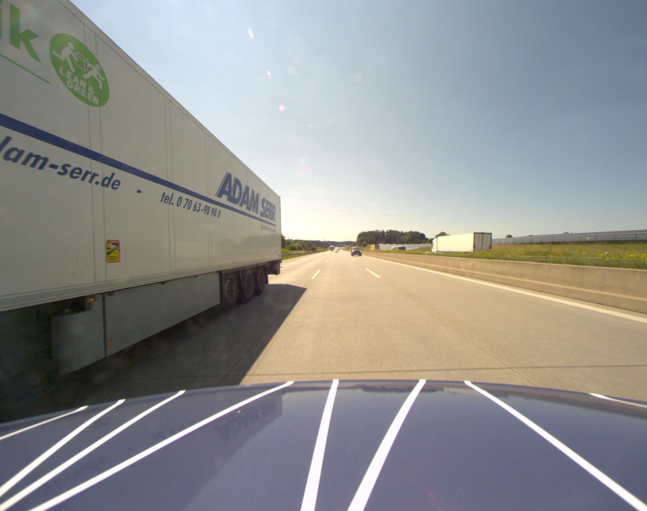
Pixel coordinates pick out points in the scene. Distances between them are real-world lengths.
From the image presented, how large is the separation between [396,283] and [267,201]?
6.60 m

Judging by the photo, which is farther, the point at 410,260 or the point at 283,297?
the point at 410,260

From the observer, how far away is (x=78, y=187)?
267cm

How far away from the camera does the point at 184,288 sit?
4529mm

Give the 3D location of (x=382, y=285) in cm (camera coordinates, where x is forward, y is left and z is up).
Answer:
(1117, -261, -130)

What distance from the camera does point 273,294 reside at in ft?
32.2

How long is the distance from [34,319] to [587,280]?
1009 cm

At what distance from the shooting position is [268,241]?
9731mm

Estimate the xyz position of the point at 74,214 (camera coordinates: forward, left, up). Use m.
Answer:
(2.62, 2.42, 0.40)

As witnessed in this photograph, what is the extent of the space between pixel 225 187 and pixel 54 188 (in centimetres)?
376

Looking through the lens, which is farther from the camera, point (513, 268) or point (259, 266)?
point (513, 268)

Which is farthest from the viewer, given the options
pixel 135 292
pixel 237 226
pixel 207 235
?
pixel 237 226

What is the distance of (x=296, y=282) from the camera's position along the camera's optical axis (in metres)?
13.2

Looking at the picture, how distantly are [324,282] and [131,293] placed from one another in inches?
382

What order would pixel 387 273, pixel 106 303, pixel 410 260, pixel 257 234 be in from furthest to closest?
1. pixel 410 260
2. pixel 387 273
3. pixel 257 234
4. pixel 106 303

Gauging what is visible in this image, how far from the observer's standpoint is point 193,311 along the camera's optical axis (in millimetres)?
4801

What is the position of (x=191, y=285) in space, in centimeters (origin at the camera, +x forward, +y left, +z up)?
(464, 231, -53)

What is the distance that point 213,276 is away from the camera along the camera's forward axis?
5515mm

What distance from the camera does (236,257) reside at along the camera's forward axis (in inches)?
261

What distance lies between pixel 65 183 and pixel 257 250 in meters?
5.87

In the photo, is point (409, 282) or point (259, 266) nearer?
point (259, 266)

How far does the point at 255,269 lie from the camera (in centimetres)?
825

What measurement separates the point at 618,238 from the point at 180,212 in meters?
67.4
